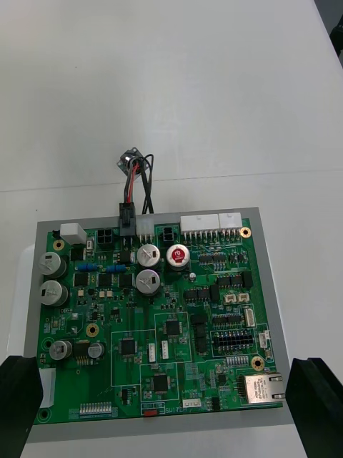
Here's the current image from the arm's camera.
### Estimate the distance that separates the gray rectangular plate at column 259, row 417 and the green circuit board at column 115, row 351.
about 111 mm

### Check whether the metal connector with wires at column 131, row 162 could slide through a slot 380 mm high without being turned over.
yes

